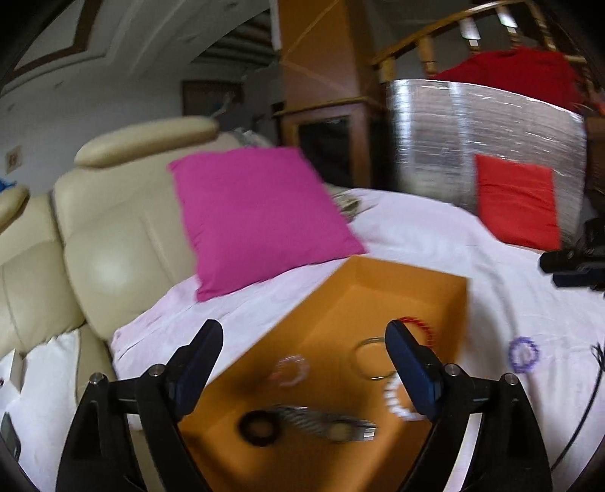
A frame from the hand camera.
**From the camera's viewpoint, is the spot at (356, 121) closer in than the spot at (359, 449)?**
no

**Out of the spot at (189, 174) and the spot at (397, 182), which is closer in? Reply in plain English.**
The spot at (189, 174), it seems.

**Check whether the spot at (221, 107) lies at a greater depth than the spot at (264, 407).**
yes

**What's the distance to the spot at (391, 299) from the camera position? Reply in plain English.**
I'd say 0.352 metres.

